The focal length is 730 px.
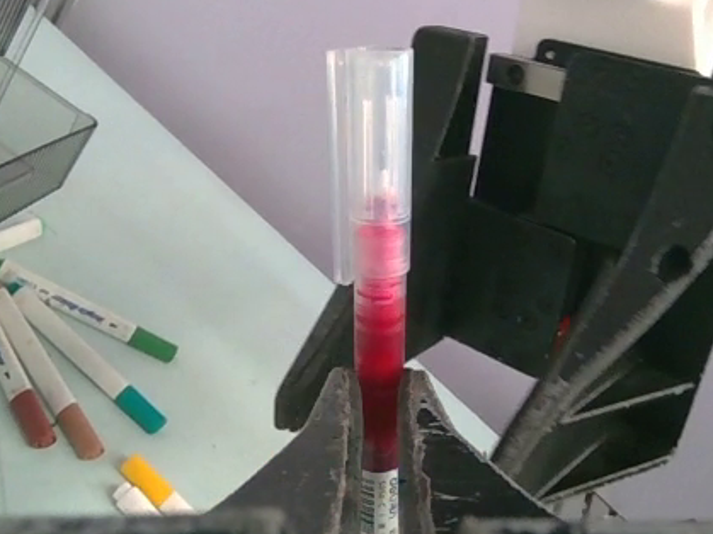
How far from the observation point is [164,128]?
2.490 ft

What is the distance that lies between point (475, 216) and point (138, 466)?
25.4 centimetres

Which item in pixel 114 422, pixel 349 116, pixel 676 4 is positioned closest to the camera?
pixel 349 116

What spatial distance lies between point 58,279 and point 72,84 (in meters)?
0.294

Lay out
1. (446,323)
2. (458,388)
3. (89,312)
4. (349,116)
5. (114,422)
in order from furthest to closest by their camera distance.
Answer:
(458,388), (89,312), (114,422), (446,323), (349,116)

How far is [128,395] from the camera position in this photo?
427 millimetres

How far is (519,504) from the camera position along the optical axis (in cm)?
7.9

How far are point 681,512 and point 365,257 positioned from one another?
0.682m

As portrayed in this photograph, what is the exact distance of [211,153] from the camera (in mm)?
799

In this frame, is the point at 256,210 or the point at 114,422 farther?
the point at 256,210

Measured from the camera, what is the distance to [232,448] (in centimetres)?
45.9

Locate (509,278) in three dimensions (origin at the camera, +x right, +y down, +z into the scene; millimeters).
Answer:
(48, 4, 225)

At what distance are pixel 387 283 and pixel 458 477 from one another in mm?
50

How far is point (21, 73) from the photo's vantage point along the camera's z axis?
1.439ft

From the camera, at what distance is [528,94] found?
21.4 cm

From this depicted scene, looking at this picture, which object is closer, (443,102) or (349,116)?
(349,116)

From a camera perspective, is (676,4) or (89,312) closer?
(676,4)

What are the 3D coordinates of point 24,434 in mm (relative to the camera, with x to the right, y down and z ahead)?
(-167, 85, 375)

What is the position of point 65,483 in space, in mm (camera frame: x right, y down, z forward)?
(-145, 109, 369)

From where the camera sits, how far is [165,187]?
66.5 centimetres

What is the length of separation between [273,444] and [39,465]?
0.156 m

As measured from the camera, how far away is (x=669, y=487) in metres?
0.685

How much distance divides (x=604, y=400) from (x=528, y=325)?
51mm
